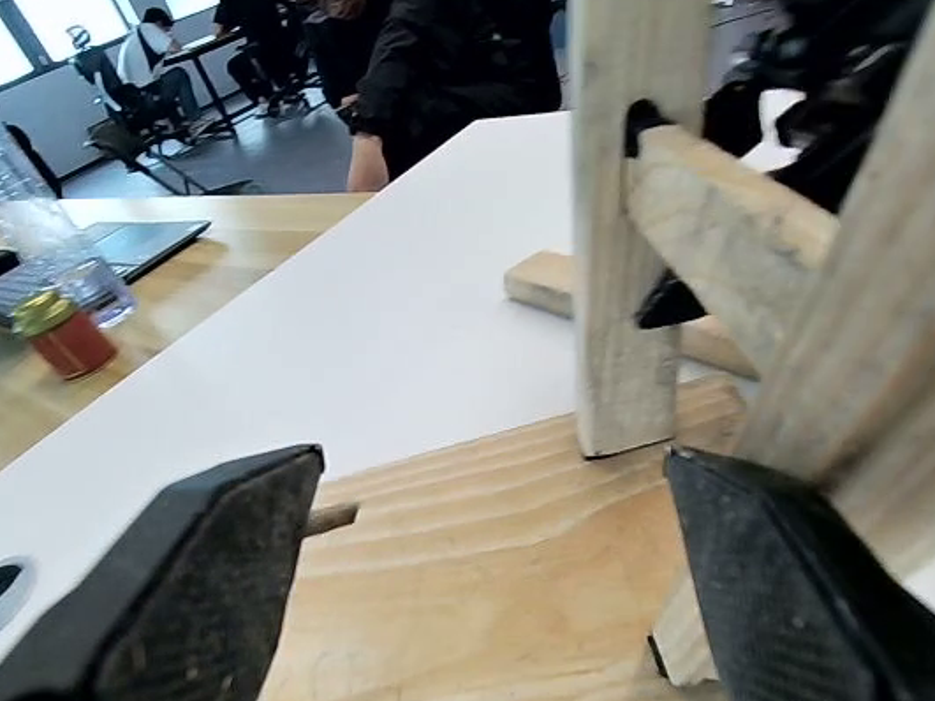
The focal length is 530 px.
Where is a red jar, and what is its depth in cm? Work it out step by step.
Position in the image: (64, 333)
Edge pixels: (42, 354), (84, 312)
Size in pixels = √((84 − 42)² + (354 − 312)²) = 59 px
Real size ≈ 4.7 cm
Distance from the camera = focal length × real size / size in pixels = 530 × 4.7 / 59 = 42.2 cm
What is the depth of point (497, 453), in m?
0.223
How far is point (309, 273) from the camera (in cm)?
45.8
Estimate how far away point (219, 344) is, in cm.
40.7
